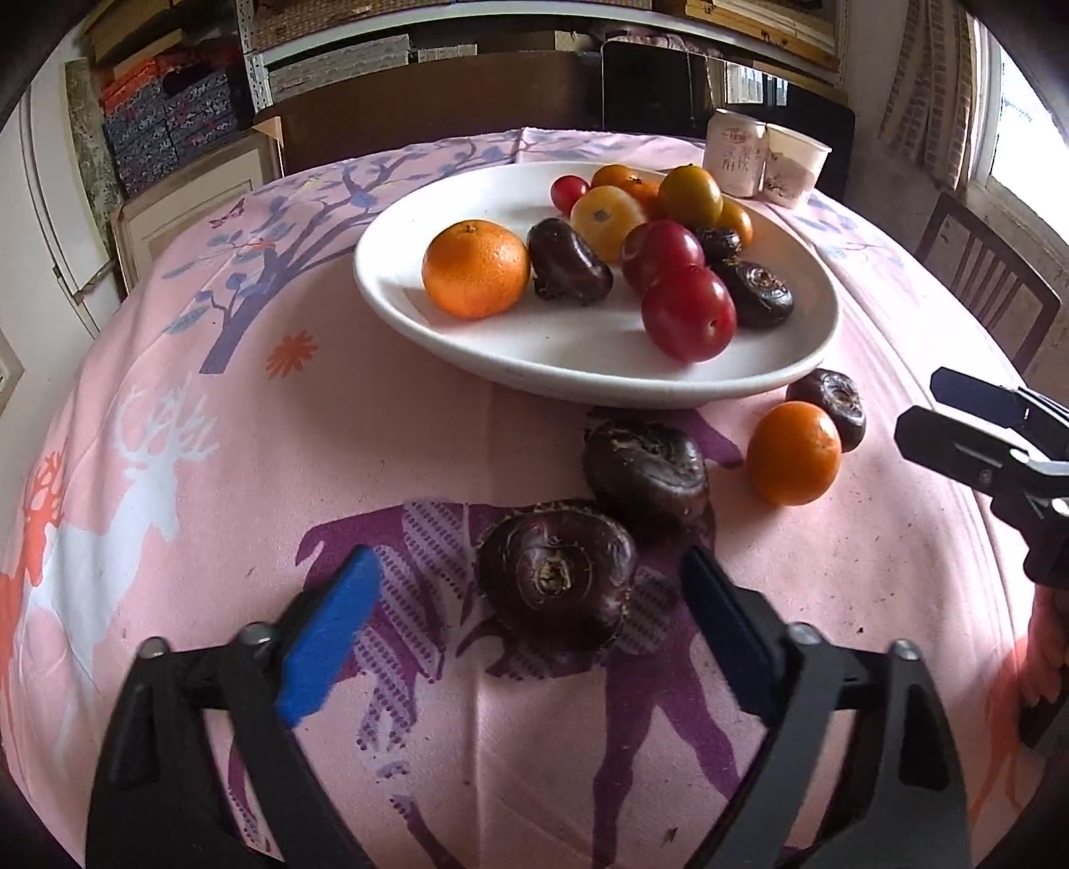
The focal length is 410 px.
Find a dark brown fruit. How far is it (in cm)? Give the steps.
Pixel: (554, 568)
Edge pixels: (477, 558), (630, 591)
Size in pixels = sqrt((630 - 477)**2 + (591 - 558)**2) = 157 px
Physical size ~ 4.0 cm
Distance from the camera = focal length * physical size / size in pixels = 410 * 4.0 / 157 = 10.4 cm
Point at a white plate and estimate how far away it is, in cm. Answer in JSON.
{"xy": [595, 354], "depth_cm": 16.4}
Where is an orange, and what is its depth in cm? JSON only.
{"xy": [476, 267], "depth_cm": 15.1}
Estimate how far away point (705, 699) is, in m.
0.093
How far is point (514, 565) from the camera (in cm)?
9.7
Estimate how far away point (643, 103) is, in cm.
78.4
